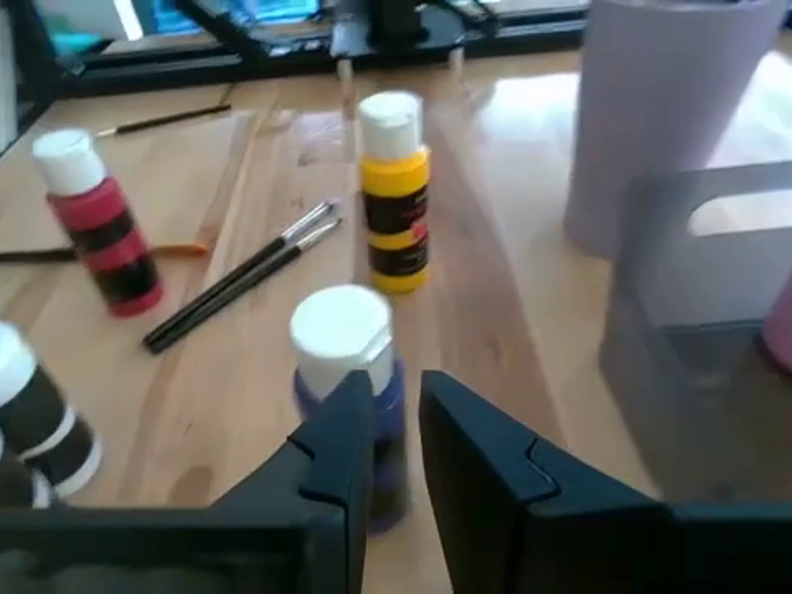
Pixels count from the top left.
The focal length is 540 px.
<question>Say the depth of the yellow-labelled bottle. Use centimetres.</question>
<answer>23.8 cm.</answer>
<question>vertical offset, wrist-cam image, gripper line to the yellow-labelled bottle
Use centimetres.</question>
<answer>Up 2.9 cm.</answer>
